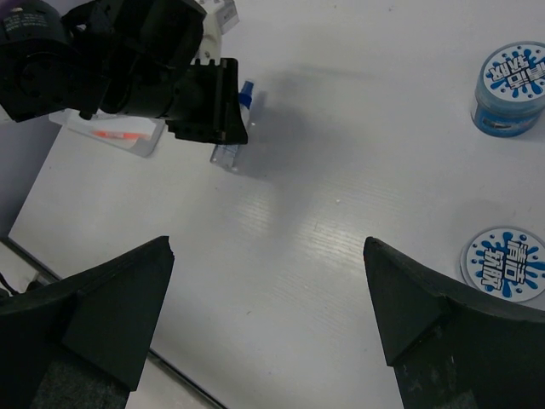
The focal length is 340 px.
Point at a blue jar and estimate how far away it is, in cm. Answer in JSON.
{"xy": [509, 93], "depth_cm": 29.5}
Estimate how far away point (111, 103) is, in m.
0.28
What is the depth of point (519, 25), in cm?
37.3
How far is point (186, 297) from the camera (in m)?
0.46
